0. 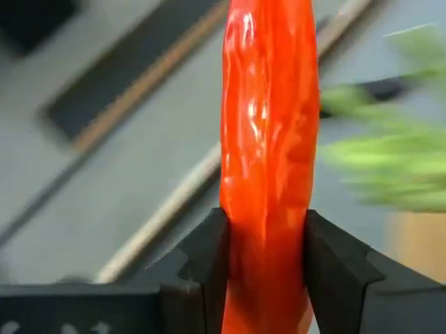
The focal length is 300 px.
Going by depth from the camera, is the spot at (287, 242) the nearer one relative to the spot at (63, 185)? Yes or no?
yes

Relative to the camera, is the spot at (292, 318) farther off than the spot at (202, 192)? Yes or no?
no

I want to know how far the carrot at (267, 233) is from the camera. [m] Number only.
0.086

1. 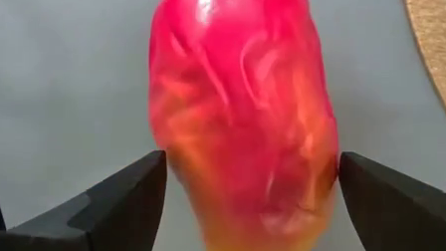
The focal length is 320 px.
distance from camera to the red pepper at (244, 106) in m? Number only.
0.091

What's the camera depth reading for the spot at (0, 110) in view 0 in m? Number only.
1.975

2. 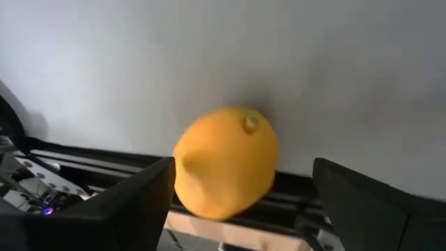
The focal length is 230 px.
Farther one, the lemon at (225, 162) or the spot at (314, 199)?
spot at (314, 199)

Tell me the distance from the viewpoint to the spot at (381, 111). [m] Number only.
0.107

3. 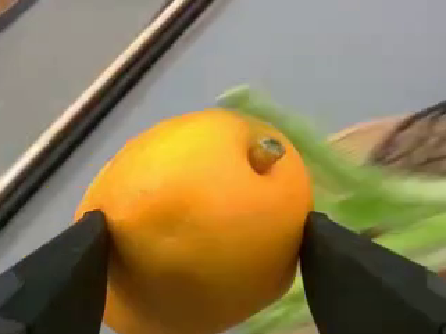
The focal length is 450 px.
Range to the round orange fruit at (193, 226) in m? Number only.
0.092

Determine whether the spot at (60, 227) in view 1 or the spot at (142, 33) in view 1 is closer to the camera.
spot at (60, 227) in view 1

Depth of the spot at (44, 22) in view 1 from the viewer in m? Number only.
0.146

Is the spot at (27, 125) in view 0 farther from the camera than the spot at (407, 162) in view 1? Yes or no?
yes

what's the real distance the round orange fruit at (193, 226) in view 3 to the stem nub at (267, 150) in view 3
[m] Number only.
0.022

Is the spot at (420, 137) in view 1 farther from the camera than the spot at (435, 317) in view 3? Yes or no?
yes

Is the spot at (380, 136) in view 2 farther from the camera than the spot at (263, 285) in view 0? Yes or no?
yes

